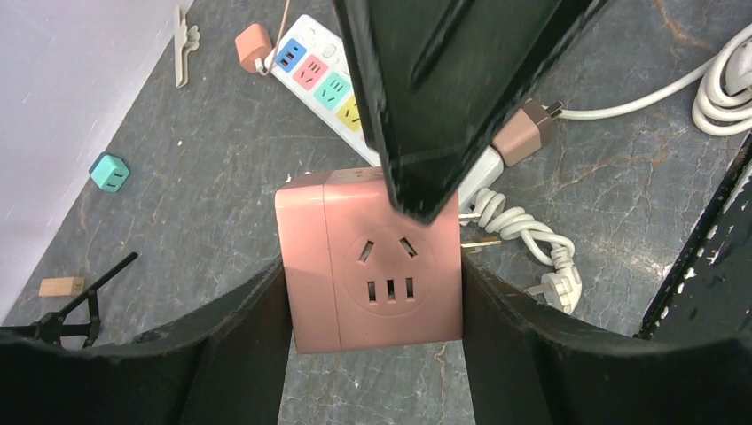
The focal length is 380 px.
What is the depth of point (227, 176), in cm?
47.1
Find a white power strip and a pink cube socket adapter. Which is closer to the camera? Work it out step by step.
White power strip: at (311, 71), depth: about 41.7 cm
Pink cube socket adapter: at (372, 263), depth: about 12.4 cm
Compare the depths: 12.4 < 41.7
Closer: pink cube socket adapter
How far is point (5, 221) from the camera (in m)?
0.560
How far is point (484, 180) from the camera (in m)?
0.318
